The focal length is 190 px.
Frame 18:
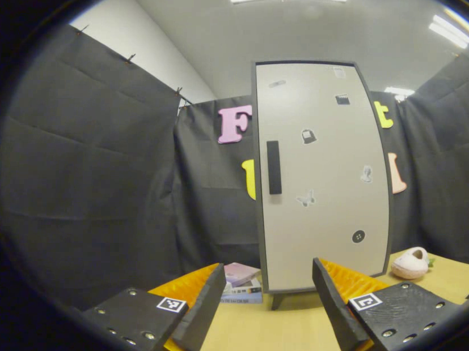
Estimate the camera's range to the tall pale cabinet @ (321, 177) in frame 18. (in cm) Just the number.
40.8

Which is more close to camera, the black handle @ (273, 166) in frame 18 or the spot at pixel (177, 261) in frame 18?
black handle @ (273, 166) in frame 18

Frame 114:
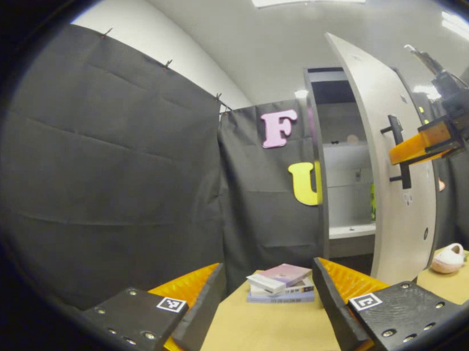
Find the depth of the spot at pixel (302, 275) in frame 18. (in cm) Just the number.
39.9

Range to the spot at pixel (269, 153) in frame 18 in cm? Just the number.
43.1

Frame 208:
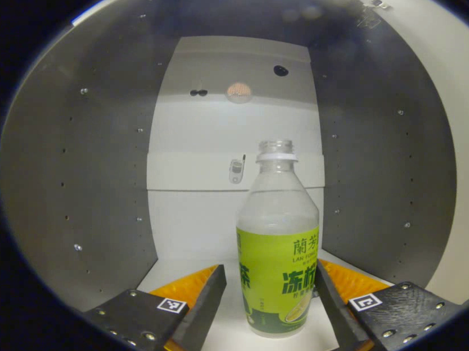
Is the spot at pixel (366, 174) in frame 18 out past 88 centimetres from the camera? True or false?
false

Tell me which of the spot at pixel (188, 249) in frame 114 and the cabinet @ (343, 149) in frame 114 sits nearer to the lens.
cabinet @ (343, 149) in frame 114

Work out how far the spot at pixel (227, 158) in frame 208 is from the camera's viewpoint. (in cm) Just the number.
34.8

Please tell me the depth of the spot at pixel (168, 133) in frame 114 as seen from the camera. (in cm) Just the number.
103.1

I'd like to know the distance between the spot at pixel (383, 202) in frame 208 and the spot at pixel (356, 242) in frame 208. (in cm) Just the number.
10.6

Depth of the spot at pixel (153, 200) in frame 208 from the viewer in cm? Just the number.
32.9

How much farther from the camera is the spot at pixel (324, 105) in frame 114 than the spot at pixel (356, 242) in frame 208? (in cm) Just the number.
40.9

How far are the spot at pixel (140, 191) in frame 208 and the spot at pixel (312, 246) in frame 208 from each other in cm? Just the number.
29.7

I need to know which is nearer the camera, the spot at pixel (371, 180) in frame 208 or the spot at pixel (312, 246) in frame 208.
spot at pixel (312, 246) in frame 208

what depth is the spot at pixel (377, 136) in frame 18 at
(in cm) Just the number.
38.0

